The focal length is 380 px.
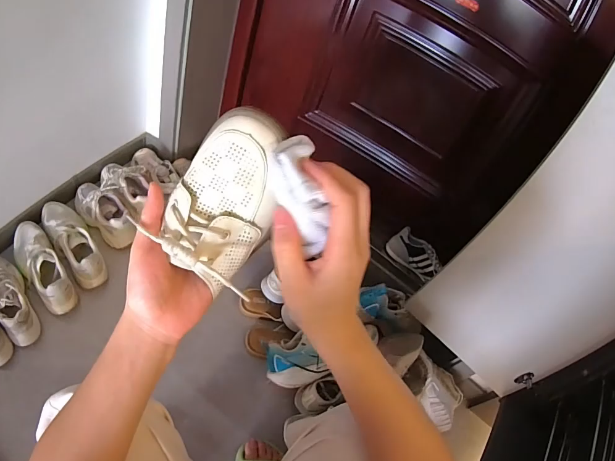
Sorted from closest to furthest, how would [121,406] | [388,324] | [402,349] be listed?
1. [121,406]
2. [402,349]
3. [388,324]

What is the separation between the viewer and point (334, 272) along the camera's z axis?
278 mm

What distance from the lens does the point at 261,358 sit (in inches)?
33.06

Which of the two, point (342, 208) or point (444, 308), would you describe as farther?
point (444, 308)

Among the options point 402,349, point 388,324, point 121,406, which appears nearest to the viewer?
point 121,406

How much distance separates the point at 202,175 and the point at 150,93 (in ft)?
2.691

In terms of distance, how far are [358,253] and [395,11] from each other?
2.397 feet

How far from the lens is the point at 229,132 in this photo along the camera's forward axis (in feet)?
0.928

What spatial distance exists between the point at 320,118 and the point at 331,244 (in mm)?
806

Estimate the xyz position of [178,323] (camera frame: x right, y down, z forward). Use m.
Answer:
(-0.105, 0.078, 0.295)

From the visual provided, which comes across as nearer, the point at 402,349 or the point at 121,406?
the point at 121,406

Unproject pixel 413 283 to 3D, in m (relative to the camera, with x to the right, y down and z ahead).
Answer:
(0.337, 0.159, 1.154)

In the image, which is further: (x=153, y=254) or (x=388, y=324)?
(x=388, y=324)

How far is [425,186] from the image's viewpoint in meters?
1.016

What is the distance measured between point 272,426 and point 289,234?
62.6 centimetres

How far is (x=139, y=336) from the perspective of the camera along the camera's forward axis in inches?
11.09

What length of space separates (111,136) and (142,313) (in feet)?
2.690

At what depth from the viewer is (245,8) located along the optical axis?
33.26 inches

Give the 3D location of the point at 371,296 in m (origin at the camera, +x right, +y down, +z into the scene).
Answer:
(0.152, 0.149, 0.865)

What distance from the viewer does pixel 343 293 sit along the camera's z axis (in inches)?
11.26

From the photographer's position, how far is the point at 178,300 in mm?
299

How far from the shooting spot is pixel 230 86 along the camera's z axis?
3.402ft

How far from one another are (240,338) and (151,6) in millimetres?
832
